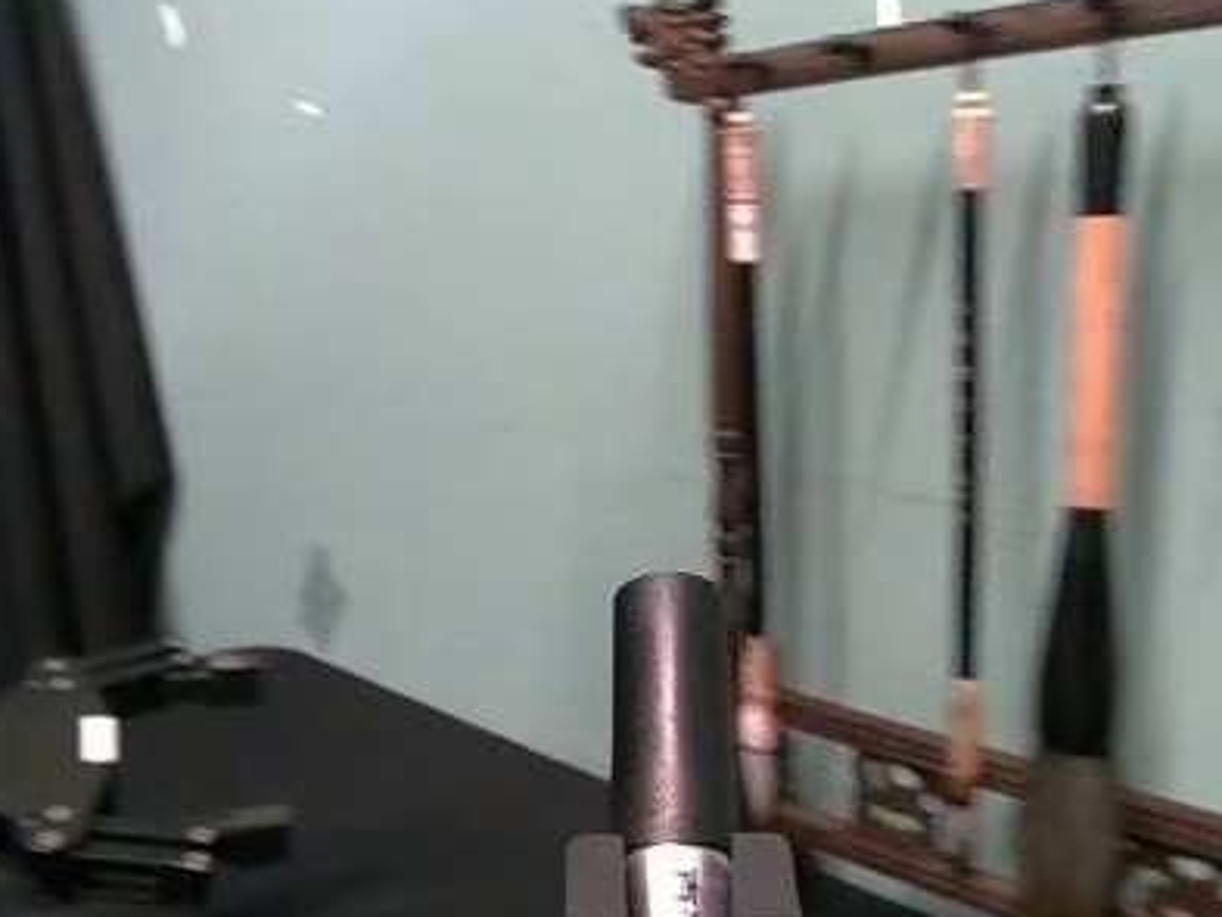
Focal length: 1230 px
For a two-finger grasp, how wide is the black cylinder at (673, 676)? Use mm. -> About 16 mm, judging by the image.
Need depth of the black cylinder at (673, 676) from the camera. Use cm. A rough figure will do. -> 17 cm or so.
